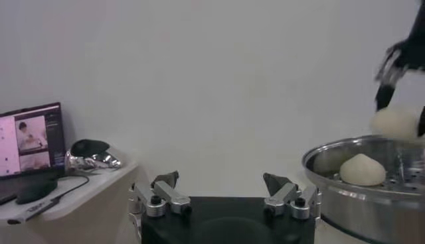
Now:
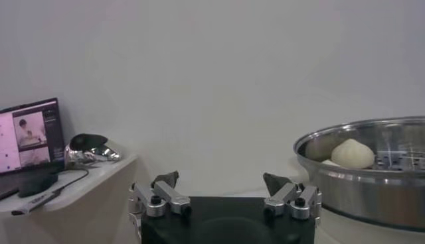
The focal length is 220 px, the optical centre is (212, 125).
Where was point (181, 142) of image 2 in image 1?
[184, 151]
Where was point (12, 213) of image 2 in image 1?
[8, 222]
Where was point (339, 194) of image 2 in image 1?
[351, 214]
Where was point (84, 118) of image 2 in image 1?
[86, 123]
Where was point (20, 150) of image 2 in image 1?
[20, 155]
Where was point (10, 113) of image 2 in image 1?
[12, 117]
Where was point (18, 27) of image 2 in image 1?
[25, 31]
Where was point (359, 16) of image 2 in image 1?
[367, 27]
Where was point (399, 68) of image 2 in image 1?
[408, 81]
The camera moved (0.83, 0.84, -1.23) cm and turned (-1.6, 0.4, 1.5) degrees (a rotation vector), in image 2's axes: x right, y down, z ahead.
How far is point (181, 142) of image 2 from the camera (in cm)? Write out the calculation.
Match in image 1: (184, 151)
Lens distortion: small
With the camera's turn undone = (184, 151) rotated by (1.6, -0.4, -1.5) degrees = (183, 146)
Parallax in y = 146 - 142 = 4 px, too small to triangulate
Depth by eye: about 75.1 cm
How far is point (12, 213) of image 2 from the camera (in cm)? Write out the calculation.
Match in image 1: (8, 222)
Lens distortion: small
With the camera's turn undone = (8, 222) rotated by (1.6, -0.4, -1.5) degrees = (10, 221)
Parallax in y = 221 - 213 = 8 px, too small to triangulate
Depth by eye: about 41.4 cm
